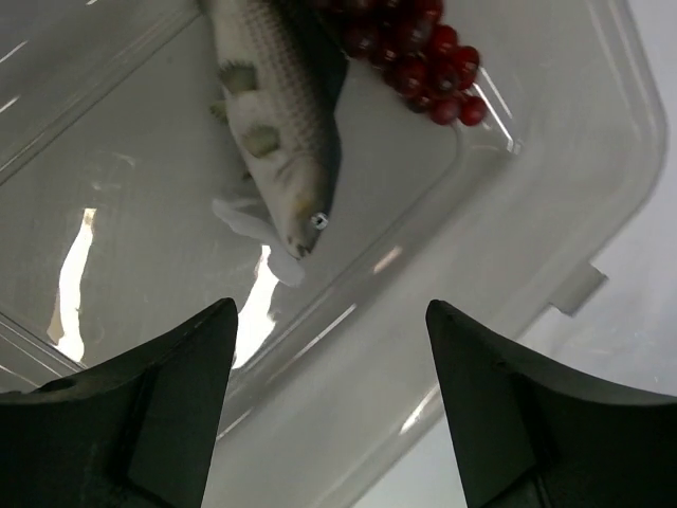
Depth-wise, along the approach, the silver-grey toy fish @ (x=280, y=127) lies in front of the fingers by 11 centimeters.
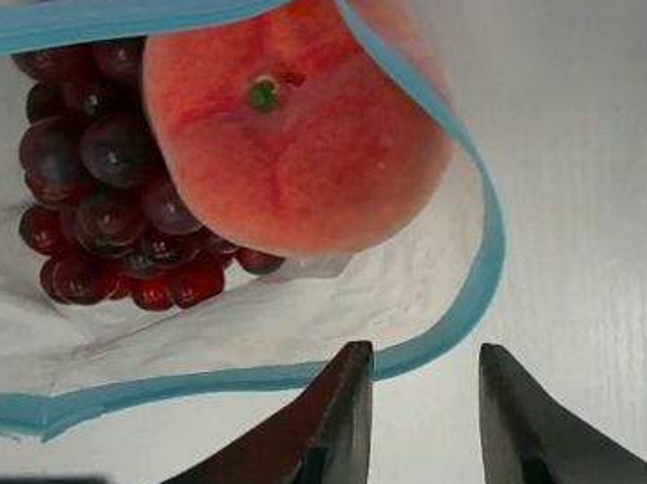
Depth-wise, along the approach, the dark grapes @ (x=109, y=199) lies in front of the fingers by 7 centimeters.
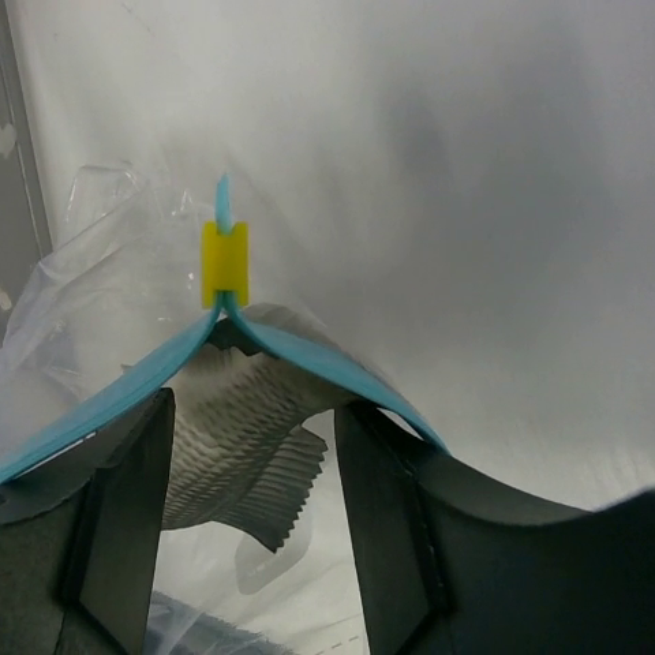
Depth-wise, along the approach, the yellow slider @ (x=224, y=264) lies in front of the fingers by 3 centimeters.
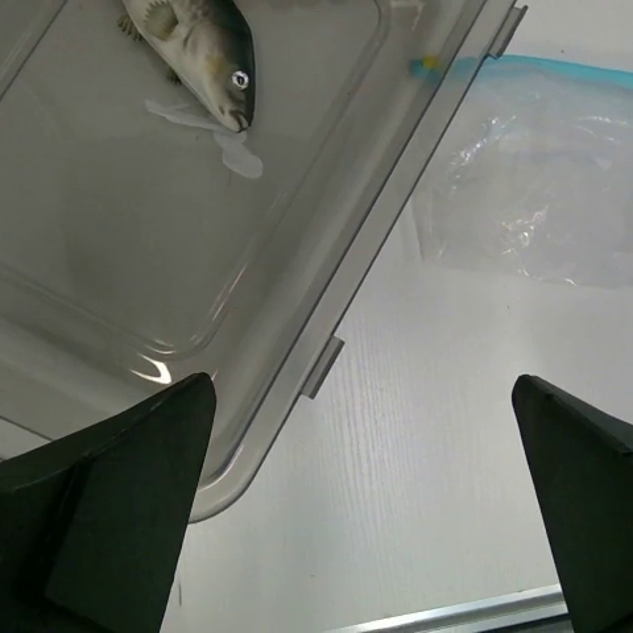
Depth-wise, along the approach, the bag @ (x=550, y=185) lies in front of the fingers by 25 centimeters.
